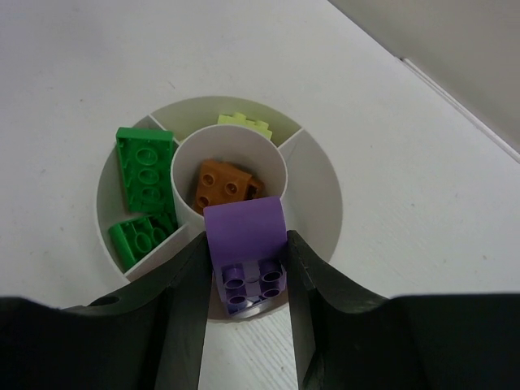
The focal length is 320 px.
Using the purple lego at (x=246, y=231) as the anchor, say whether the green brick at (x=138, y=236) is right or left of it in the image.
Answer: left
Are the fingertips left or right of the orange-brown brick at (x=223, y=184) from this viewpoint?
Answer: right
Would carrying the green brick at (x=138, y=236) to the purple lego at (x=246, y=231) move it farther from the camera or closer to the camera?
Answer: closer
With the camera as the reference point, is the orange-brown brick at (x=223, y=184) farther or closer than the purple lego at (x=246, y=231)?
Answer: farther
